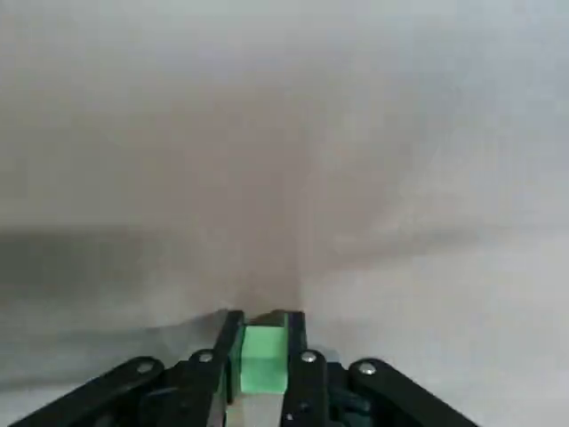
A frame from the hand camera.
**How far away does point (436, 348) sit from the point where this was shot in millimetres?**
It's about 169 millimetres away.

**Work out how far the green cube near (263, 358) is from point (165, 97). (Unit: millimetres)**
Approximately 106 millimetres.

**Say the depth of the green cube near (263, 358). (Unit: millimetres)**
Roughly 130 millimetres from the viewpoint.

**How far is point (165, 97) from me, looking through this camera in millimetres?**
Depth: 131 millimetres.

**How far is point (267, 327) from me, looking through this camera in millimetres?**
Maybe 146 millimetres.

